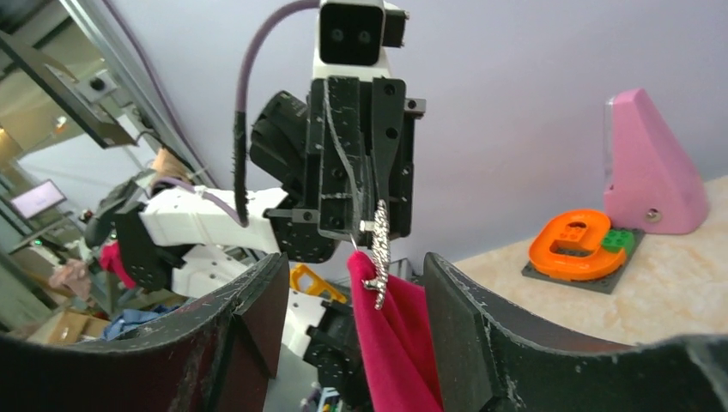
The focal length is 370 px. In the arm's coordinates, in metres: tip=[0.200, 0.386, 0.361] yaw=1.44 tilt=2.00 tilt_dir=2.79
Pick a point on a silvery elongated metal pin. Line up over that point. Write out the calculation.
Silvery elongated metal pin: pixel (375, 283)
Where the gripper would land: (372, 292)
Error right in the picture ≈ 0.001 m
Error up in the picture ≈ 0.004 m
Picture right, in the arm's axes = (cos(yaw), sin(yaw)) = (cos(1.44), sin(1.44)) = (0.130, 0.991)
Picture up, in the arm's axes = (-sin(yaw), cos(yaw)) = (-0.991, 0.130)
Move = error right × picture right + error up × picture up = 0.001 × (0.130, 0.991) + 0.004 × (-0.991, 0.130) = (-0.004, 0.002) m
New position = tip + move = (0.200, 0.386) + (-0.004, 0.002) = (0.196, 0.388) m
Distance to move = √((-0.004)² + 0.002²) = 0.004 m
Lined up to begin with (within 0.02 m)? 0.004 < 0.02, so yes
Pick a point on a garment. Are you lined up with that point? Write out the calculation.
Garment: pixel (392, 328)
Where the gripper would land: (372, 292)
Error right in the picture ≈ -0.004 m
Error up in the picture ≈ 0.014 m, after correcting for the viewing angle (in raw pixels, the point is below the landing spot)
Picture right, in the arm's axes = (cos(yaw), sin(yaw)) = (cos(1.44), sin(1.44)) = (0.130, 0.991)
Picture up, in the arm's axes = (-sin(yaw), cos(yaw)) = (-0.991, 0.130)
Move = error right × picture right + error up × picture up = -0.004 × (0.130, 0.991) + 0.014 × (-0.991, 0.130) = (-0.014, -0.002) m
New position = tip + move = (0.200, 0.386) + (-0.014, -0.002) = (0.186, 0.384) m
Distance to move = √((-0.014)² + (-0.002)²) = 0.014 m
Lined up (within 0.02 m)? 0.014 < 0.02, so yes
